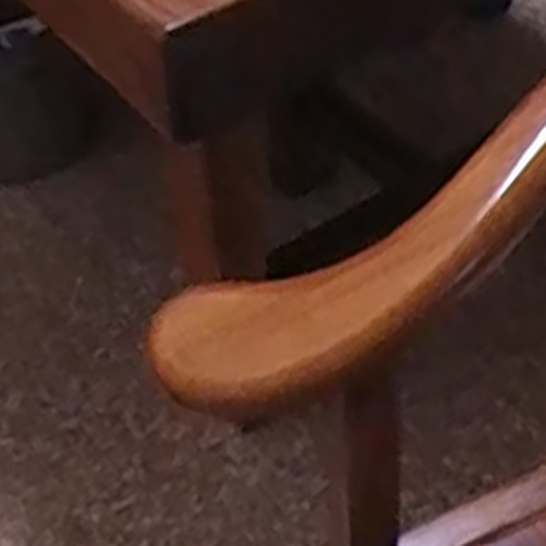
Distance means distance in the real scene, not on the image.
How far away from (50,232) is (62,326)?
0.660 ft

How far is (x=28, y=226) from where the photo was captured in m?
1.662

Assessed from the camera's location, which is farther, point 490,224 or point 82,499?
point 82,499

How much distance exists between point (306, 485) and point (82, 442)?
29.1 centimetres

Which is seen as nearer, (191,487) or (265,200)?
(191,487)

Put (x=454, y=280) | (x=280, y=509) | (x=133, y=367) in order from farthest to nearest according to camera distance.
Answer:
(x=133, y=367) → (x=280, y=509) → (x=454, y=280)

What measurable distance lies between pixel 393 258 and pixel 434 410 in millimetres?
819

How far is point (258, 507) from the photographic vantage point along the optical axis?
48.17 inches

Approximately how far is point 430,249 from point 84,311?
3.524 feet

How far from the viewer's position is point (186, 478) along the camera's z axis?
1276 millimetres

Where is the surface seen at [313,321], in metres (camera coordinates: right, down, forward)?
(0.018, 0.021, 0.478)

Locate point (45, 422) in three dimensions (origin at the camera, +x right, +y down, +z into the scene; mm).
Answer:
(-280, 183, 1379)

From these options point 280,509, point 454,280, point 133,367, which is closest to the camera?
point 454,280

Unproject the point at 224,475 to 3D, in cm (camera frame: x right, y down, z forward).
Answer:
(-5.5, 23.0, 126.5)

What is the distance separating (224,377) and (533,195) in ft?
0.532

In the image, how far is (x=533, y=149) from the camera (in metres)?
0.492

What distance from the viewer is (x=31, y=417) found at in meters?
1.388

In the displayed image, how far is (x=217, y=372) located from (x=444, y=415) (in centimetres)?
81.7

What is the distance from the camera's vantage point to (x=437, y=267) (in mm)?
471

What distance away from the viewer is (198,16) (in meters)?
0.478

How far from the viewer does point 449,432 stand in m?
1.255

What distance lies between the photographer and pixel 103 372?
1421 millimetres
